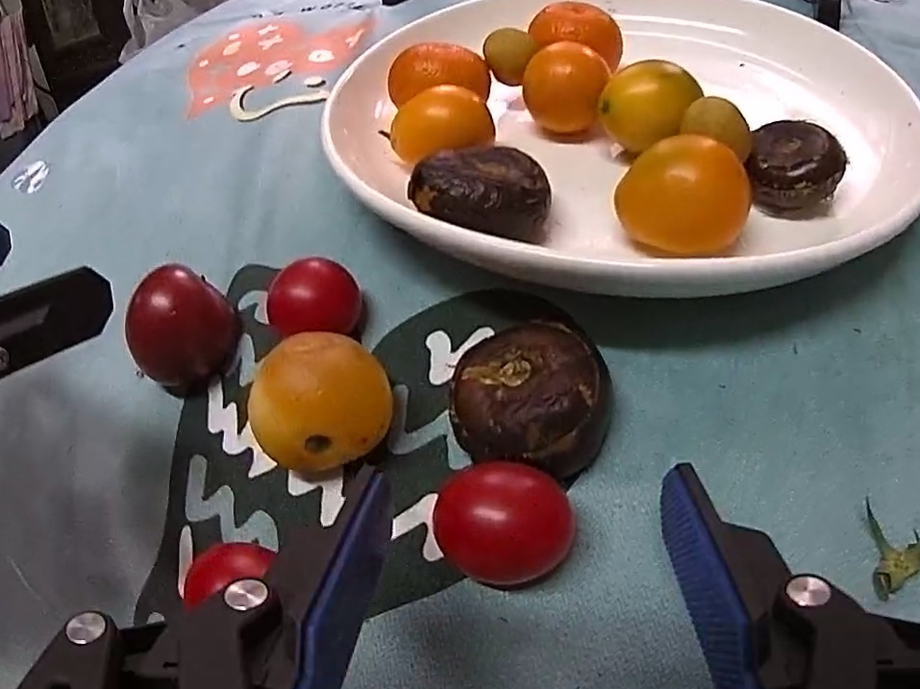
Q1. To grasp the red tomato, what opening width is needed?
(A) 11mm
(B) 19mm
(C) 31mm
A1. (C)

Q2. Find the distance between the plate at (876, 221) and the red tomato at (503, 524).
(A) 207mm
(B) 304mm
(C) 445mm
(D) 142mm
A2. (D)

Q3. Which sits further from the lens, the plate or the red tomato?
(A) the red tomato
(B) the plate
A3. (B)

